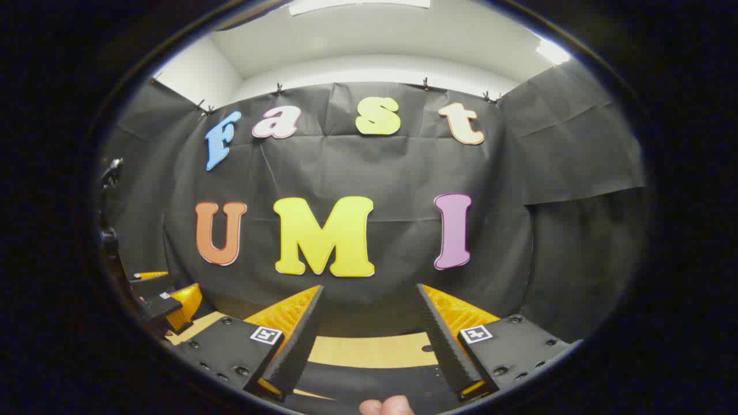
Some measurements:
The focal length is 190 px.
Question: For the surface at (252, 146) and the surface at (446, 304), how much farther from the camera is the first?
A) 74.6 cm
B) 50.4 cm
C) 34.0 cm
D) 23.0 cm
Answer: B)

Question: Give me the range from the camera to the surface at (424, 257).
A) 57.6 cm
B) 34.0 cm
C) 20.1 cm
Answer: A)

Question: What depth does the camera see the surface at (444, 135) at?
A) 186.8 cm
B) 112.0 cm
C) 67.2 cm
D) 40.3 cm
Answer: C)

